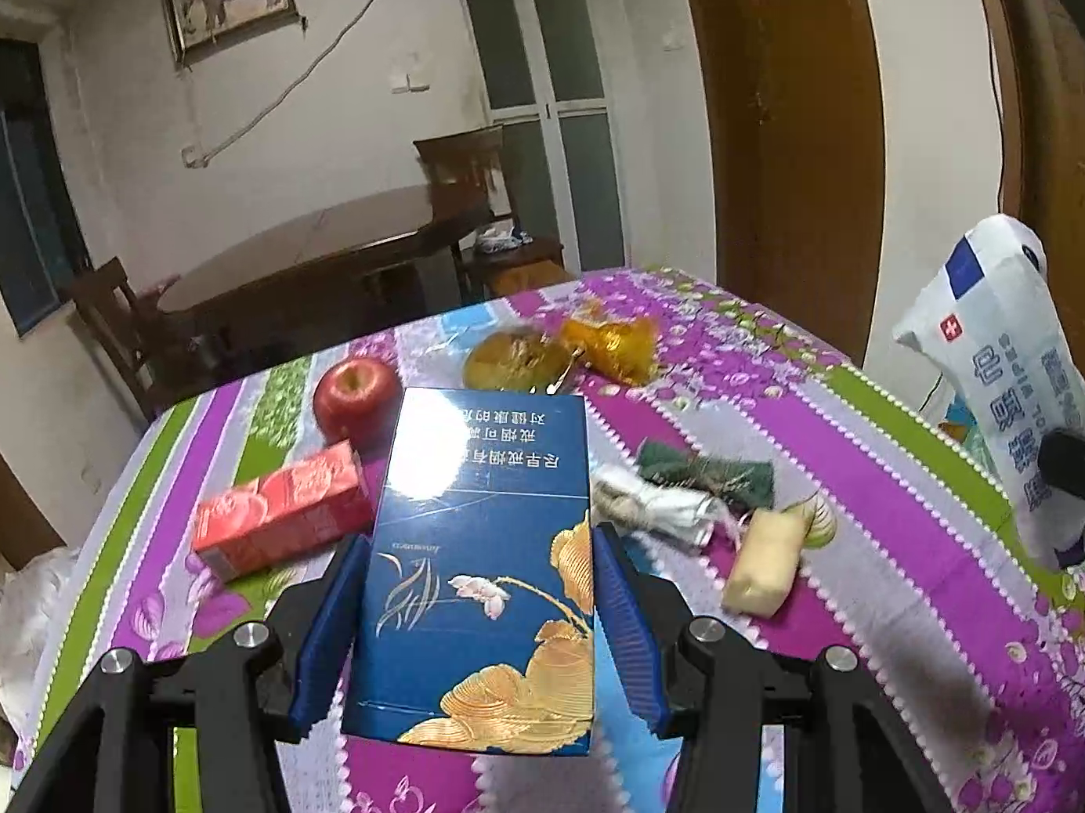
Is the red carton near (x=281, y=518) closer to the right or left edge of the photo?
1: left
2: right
1
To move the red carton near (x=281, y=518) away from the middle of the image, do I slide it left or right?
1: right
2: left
2
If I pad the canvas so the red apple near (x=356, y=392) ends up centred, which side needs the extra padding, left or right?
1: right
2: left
2
